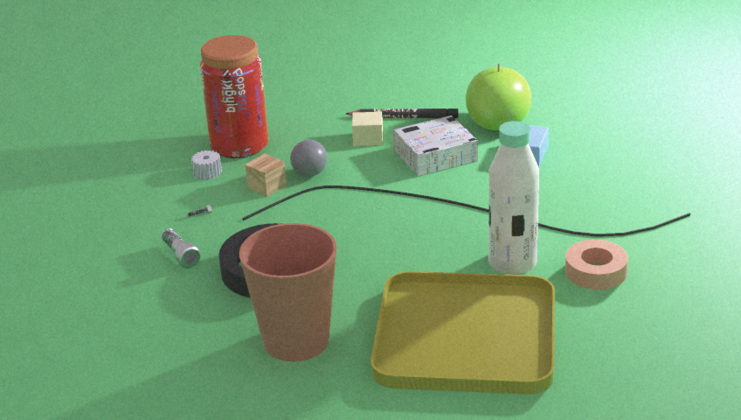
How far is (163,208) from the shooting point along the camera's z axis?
4.957 ft

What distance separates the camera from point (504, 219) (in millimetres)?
1341

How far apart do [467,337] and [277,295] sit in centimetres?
19.4

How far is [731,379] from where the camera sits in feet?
3.999

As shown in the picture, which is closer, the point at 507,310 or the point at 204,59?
the point at 507,310

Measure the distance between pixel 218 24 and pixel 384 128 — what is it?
1.332ft

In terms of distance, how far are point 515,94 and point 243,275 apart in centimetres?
43.0

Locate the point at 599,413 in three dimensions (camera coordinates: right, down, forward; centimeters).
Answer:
(20.2, 17.9, 118.8)

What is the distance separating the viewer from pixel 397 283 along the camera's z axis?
1361 mm

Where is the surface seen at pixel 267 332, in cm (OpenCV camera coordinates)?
(-9.6, 11.4, 125.5)

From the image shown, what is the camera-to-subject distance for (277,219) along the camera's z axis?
1.482 m

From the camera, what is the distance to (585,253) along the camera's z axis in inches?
54.06

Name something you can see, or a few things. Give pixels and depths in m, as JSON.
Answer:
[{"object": "bolt", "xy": [182, 248], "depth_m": 1.397}]

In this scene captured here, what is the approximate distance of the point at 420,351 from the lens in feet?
4.161

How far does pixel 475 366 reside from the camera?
4.088 ft

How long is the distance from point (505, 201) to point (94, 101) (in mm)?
655

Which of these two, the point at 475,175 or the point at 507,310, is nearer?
the point at 507,310
